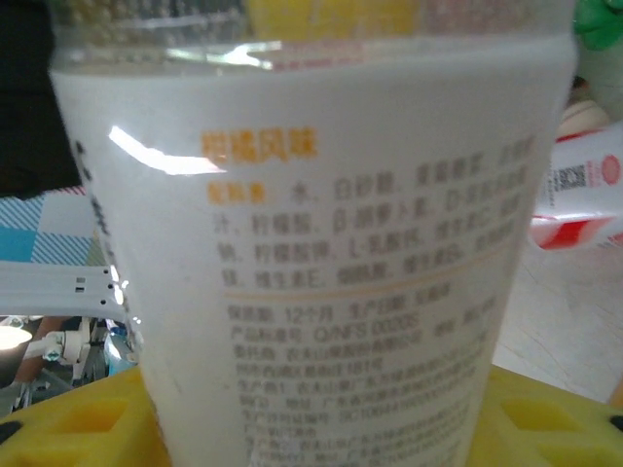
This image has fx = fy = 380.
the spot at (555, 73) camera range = 44 millimeters
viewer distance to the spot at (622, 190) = 176 millimeters
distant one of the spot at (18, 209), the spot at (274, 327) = The spot at (18, 209)
